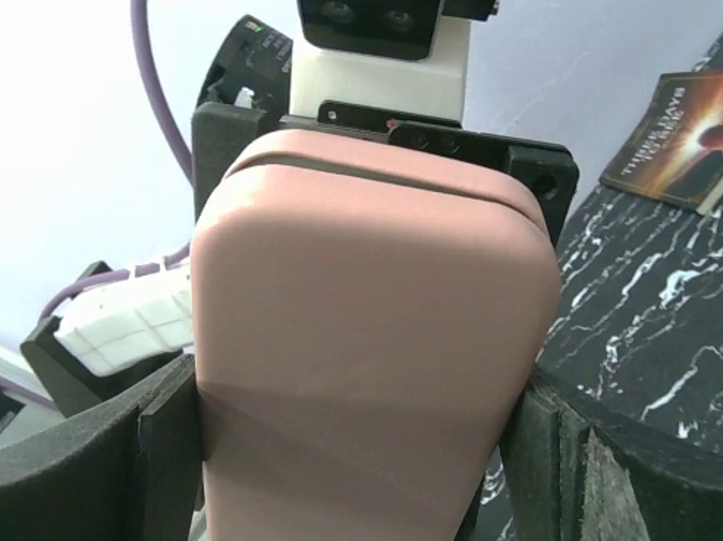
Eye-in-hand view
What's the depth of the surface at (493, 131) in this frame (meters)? It's 0.740 meters away.
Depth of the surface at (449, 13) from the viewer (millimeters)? Maybe 174 millimeters.
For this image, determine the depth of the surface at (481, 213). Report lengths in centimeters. Maybe 10.4 centimeters.
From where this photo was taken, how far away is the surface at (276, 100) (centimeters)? Approximately 25.7 centimeters.
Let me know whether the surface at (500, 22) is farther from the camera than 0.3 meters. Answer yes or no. Yes
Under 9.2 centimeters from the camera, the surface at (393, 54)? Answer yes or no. No
